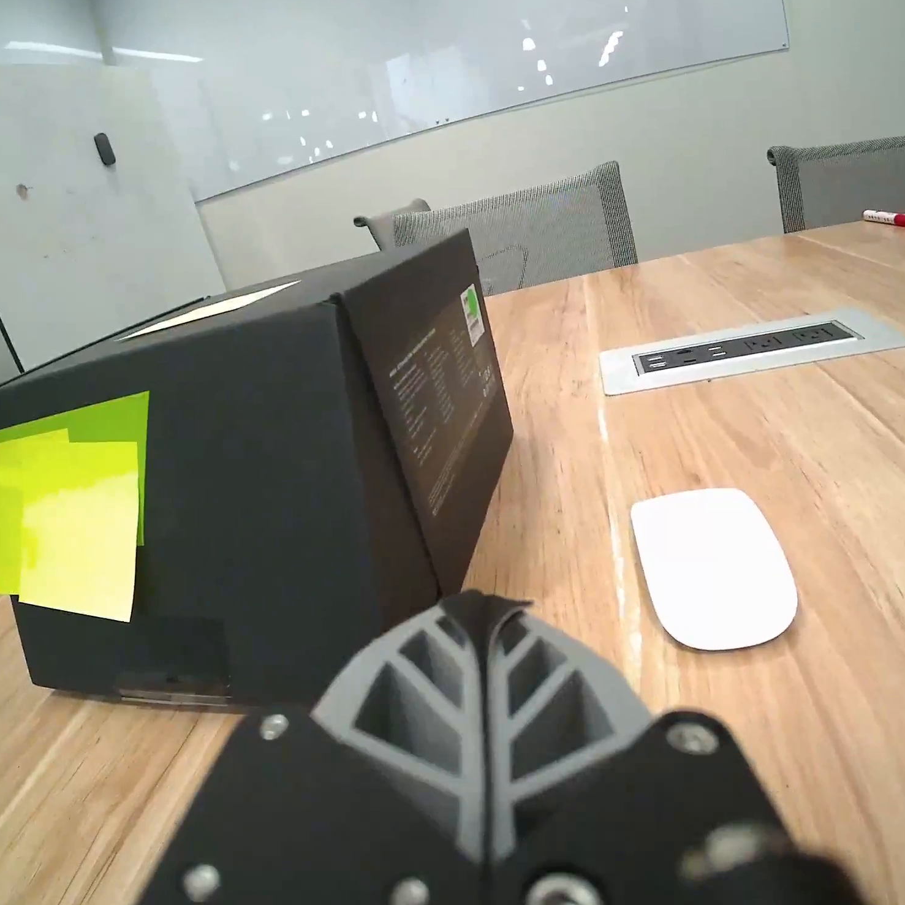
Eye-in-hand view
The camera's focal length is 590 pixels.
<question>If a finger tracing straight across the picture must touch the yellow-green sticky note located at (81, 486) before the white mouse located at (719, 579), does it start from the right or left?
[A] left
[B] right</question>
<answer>[A] left</answer>
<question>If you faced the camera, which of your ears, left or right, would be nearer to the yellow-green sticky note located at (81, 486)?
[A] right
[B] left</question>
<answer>[A] right</answer>
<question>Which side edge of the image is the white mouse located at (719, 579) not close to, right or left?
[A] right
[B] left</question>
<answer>[B] left</answer>
